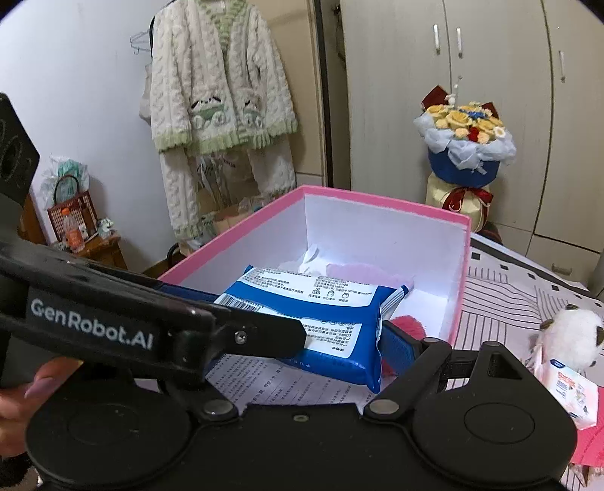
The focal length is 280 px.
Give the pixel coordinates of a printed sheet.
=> 283,389
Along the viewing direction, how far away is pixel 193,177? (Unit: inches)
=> That's 37.2 inches.
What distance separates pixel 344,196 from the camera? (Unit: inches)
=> 12.5 inches from the camera.
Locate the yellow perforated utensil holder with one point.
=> I can't spot any yellow perforated utensil holder.
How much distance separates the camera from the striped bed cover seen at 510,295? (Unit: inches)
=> I'd estimate 12.0 inches.
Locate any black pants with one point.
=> I don't see the black pants anywhere in the frame.
